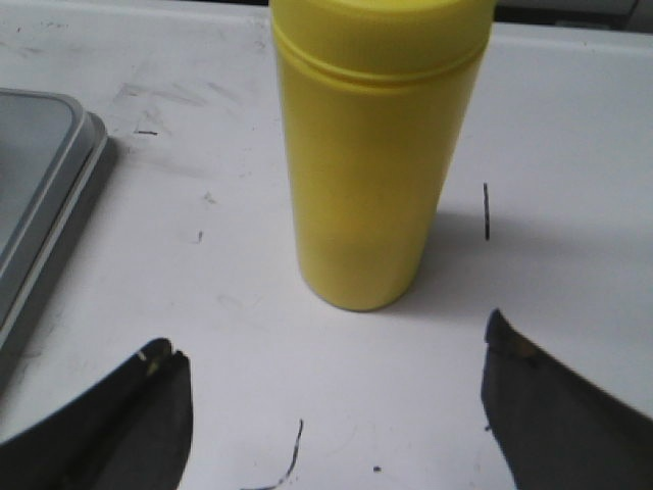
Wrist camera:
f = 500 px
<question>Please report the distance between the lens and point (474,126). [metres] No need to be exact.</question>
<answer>approximately 0.32 m</answer>
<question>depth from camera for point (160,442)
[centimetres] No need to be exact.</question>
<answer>approximately 10 cm</answer>
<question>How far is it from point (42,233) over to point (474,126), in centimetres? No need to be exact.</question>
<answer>approximately 25 cm</answer>
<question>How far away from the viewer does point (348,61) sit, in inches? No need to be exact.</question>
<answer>approximately 5 in</answer>
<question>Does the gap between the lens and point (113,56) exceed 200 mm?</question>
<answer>yes</answer>
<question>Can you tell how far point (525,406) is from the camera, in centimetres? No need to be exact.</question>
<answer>approximately 9 cm</answer>
